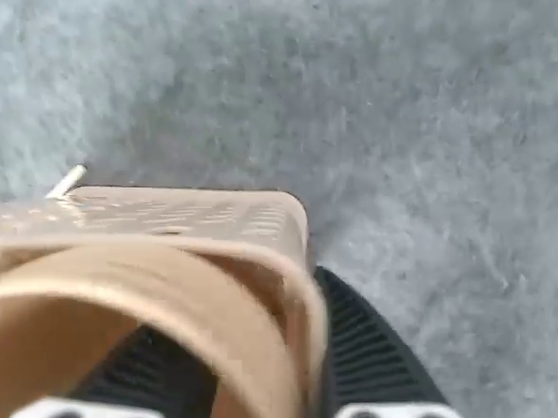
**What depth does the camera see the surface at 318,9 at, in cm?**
21.9 cm

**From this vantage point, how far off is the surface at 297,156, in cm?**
23.4 cm

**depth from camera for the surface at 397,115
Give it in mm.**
227 mm

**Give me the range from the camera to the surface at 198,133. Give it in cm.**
23.5 cm

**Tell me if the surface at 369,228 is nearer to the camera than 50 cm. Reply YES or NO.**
YES

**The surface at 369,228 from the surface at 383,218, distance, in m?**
0.009 m

